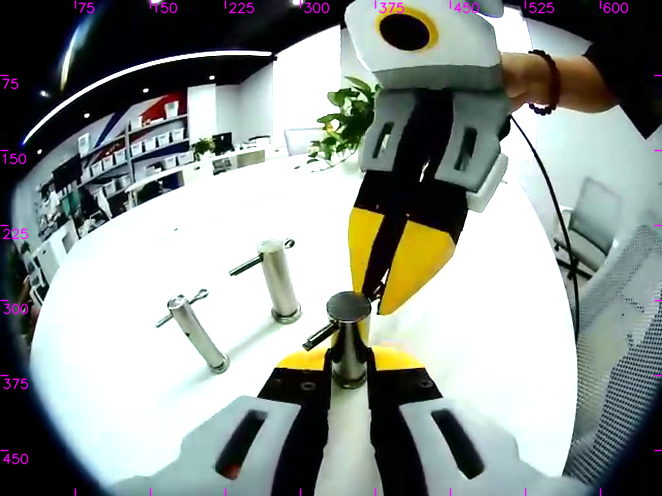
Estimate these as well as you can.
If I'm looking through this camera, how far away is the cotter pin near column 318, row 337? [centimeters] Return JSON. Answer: {"estimate_cm": 8.7}
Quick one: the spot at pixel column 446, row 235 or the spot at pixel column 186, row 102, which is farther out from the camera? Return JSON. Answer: {"estimate": "spot at pixel column 186, row 102"}
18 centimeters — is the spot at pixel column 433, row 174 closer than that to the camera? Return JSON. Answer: {"estimate": true}
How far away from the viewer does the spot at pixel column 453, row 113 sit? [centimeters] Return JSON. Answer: {"estimate_cm": 8.6}
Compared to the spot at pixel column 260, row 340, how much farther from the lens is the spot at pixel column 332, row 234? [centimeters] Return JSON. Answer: {"estimate_cm": 15.0}
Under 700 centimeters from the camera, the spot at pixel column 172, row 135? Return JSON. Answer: {"estimate": true}
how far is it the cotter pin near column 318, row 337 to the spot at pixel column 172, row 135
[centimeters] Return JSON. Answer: {"estimate_cm": 555.1}
